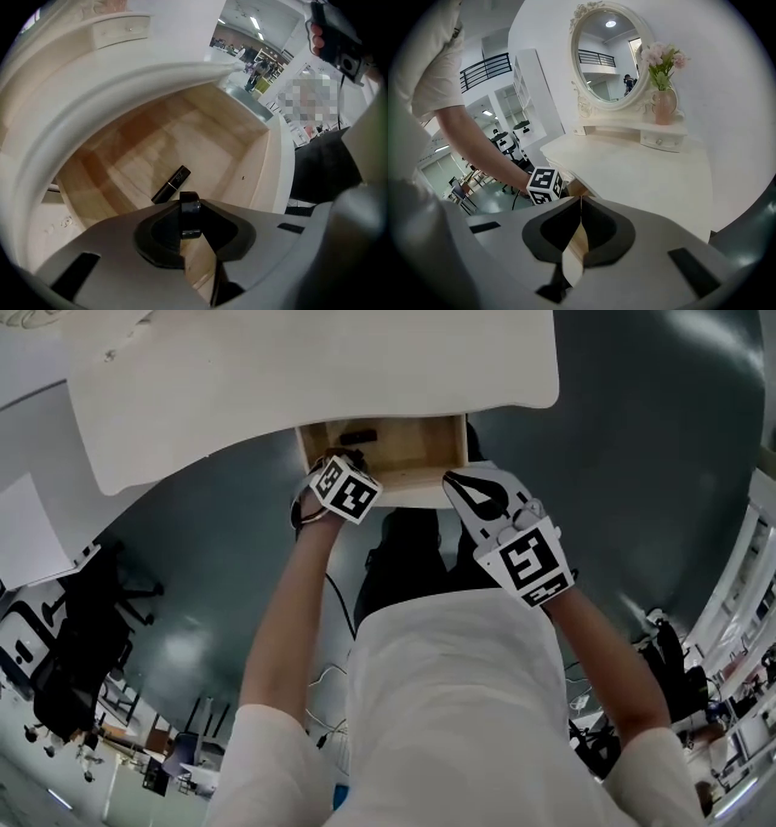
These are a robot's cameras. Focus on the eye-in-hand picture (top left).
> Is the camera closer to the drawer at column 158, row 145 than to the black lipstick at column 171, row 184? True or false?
False.
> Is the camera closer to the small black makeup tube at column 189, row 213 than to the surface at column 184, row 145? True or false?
True.
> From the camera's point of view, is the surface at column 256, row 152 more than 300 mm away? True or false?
False.
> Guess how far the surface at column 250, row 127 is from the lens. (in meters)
0.182 m.
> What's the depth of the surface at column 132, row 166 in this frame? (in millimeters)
143 mm.
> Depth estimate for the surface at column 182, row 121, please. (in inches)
7.8 in.
